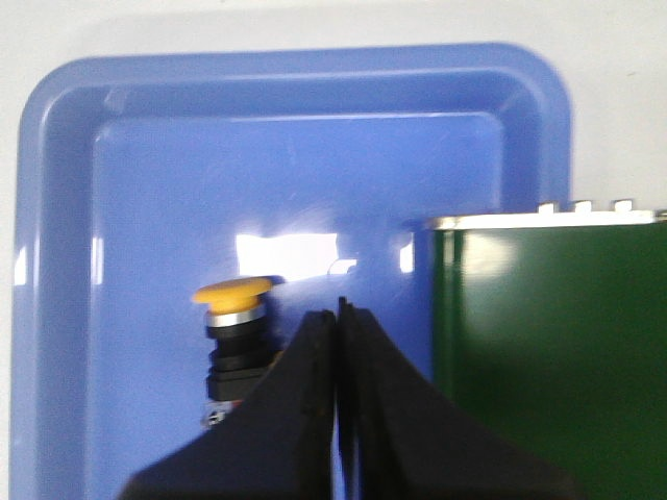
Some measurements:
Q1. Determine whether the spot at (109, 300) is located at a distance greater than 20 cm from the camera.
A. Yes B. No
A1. A

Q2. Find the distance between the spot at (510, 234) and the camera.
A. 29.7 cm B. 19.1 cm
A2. B

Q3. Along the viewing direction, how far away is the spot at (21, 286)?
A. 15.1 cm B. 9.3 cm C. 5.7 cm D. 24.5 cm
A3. D

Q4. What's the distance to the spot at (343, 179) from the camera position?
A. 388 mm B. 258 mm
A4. B

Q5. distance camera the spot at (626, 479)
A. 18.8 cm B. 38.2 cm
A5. A

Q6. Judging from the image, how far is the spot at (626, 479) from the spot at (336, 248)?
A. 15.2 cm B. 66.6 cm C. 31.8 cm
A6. A

